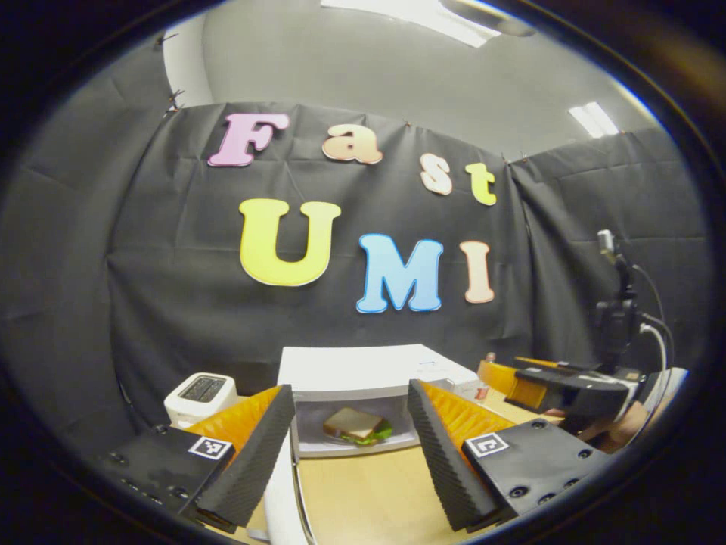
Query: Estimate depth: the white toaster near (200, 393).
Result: That's 0.403 m.
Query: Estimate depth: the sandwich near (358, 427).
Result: That's 0.499 m.
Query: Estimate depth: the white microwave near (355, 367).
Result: That's 0.528 m.
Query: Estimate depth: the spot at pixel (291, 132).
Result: That's 0.828 m.
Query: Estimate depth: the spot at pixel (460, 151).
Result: That's 1.083 m.
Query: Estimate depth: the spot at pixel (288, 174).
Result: That's 0.822 m.
